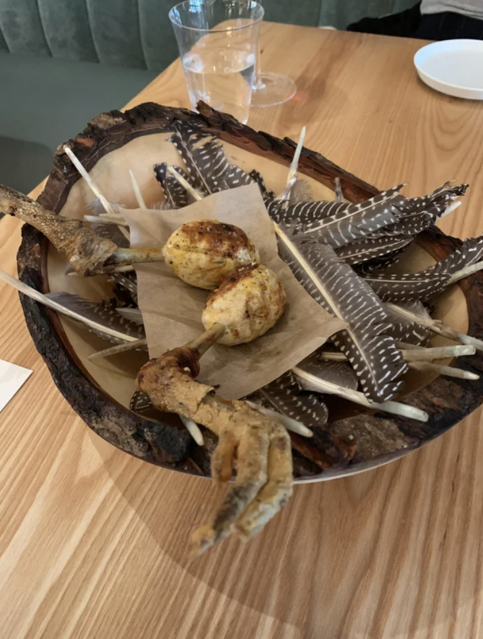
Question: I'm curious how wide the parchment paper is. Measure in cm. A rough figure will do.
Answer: 12 centimetres

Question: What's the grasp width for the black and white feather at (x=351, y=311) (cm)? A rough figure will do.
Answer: 4 centimetres

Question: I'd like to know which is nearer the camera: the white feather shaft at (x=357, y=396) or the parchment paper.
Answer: The white feather shaft

